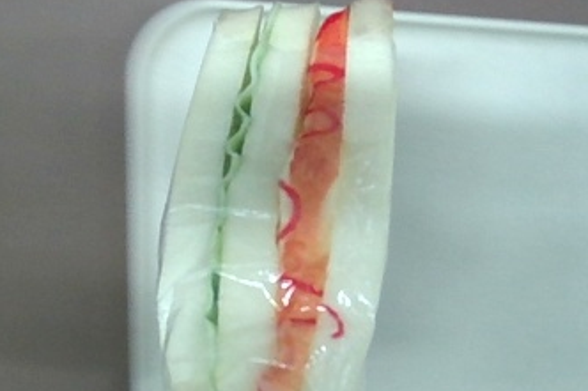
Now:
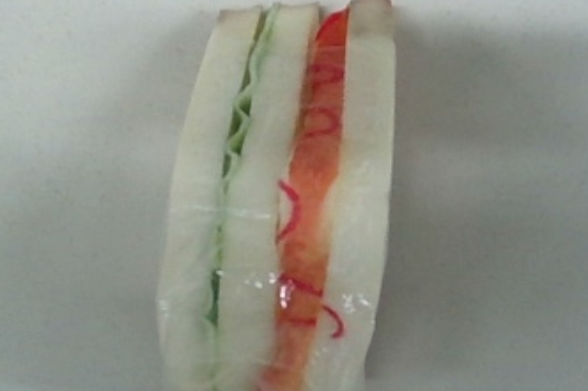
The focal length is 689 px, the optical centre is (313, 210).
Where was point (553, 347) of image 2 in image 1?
out of view
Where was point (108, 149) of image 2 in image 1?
[405, 254]
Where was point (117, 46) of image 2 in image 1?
[421, 188]
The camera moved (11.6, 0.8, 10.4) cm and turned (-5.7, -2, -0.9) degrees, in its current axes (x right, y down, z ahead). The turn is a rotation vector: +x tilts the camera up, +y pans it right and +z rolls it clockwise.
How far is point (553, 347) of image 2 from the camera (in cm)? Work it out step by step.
Same point in image 1: out of view, so can't triangulate
Estimated depth: about 23.3 cm
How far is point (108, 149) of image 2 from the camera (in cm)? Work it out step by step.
Same point in image 1: (405, 254)
Lens distortion: small
Without the rotation = (405, 254) rotated by (5.7, 2, 0.9) degrees = (429, 187)
Shift in x = 429 - 108 = 321 px
Pixels from centre = 429 - 313 = 116 px
Depth = (focal length * move right - pixels from centre * move ahead) / shift = (689 * 11.6 - 116 * 10.4) / 321 = (7992.4 - 1206.4) / 321 = 6786 / 321 = 21.1 cm
